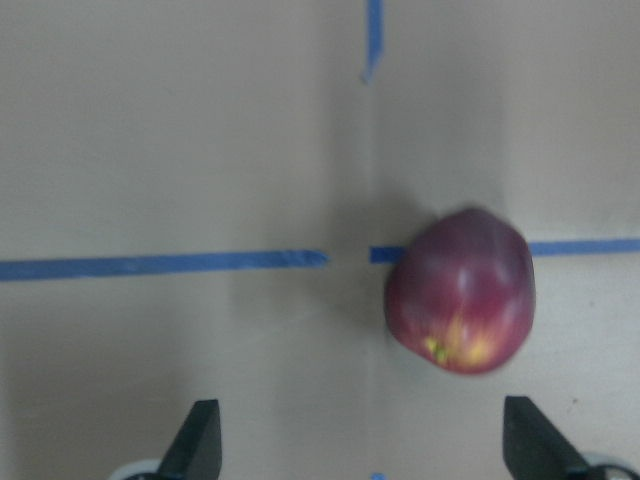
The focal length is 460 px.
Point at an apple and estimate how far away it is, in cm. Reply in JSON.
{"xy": [443, 307], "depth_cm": 24.2}
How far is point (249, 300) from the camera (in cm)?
26.4
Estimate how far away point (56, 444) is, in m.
0.24
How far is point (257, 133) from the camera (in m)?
0.26
